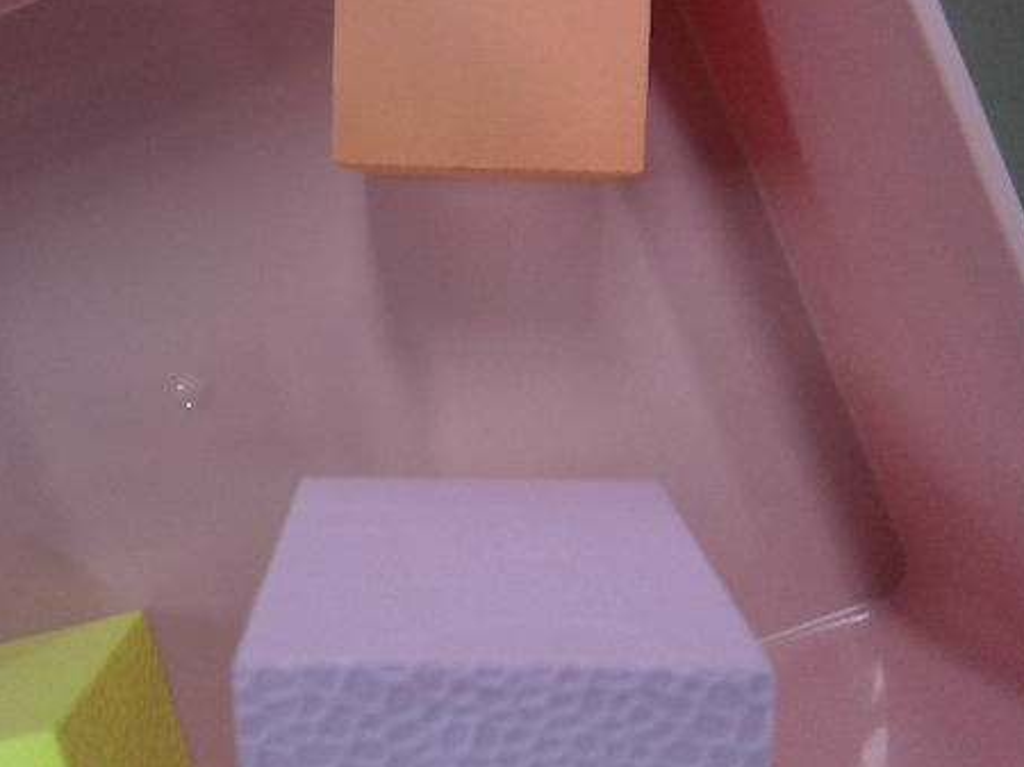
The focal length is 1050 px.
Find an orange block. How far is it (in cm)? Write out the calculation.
Location: (492, 23)
Edge pixels: (335, 6), (649, 13)
Span in pixels = √((649 - 335)² + (13 - 6)²) = 314 px
Real span ≈ 6.1 cm
Depth = focal length × real span / span in pixels = 1050 × 6.1 / 314 = 20.4 cm
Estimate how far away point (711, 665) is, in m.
0.103
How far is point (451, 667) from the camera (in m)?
0.104
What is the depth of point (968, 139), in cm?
16.1
